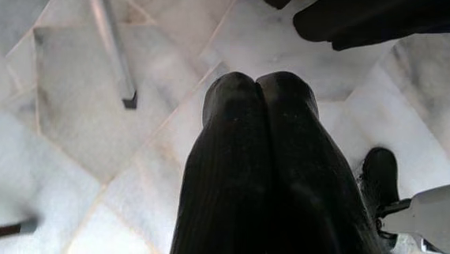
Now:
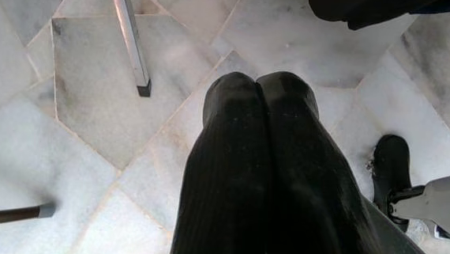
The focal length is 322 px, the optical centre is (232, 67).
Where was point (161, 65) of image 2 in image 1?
[147, 76]
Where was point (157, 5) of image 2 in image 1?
[144, 15]
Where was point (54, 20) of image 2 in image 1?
[35, 28]
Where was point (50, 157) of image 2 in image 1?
[32, 171]
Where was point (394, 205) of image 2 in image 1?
[382, 219]
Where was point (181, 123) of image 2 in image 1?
[168, 136]
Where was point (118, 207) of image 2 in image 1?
[102, 222]
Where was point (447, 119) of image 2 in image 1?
[435, 132]
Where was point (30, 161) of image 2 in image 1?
[10, 176]
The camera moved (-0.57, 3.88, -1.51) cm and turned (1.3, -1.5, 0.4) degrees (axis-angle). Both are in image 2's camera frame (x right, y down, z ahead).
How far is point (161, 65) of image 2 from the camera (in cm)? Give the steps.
Same point in image 1: (147, 76)
Lens distortion: small
With the camera's turn undone = (147, 76) rotated by (-1.3, 1.5, -0.4) degrees = (156, 84)
Disparity in y = 84 - 65 = 19 px
Pixels from centre = 84 - 67 = 17 px
Depth = (focal length * move down - pixels from centre * move ahead) / disparity = (322 * 3.88 - 17 * (-1.51)) / 19 = (1249.36 - (-25.67)) / 19 = 1275.03 / 19 = 67.1 cm
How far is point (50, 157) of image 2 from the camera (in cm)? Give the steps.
Same point in image 1: (32, 171)
Lens distortion: small
With the camera's turn undone = (32, 171) rotated by (-1.3, 1.5, -0.4) degrees = (43, 179)
Disparity in y = 179 - 157 = 22 px
Pixels from centre = 179 - 67 = 112 px
Depth = (focal length * move down - pixels from centre * move ahead) / disparity = (322 * 3.88 - 112 * (-1.51)) / 22 = (1249.36 - (-169.12)) / 22 = 1418.48 / 22 = 64.5 cm
